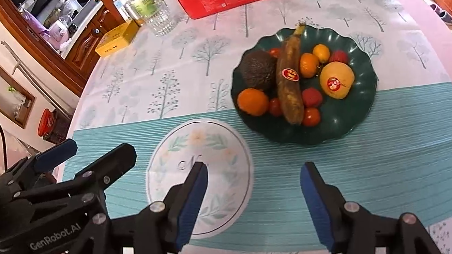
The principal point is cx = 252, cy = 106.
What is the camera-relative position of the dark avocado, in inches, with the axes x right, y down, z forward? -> (0.3, -2.6, 12.6)
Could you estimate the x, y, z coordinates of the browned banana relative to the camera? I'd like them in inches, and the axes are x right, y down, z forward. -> (2.0, -1.7, 11.7)
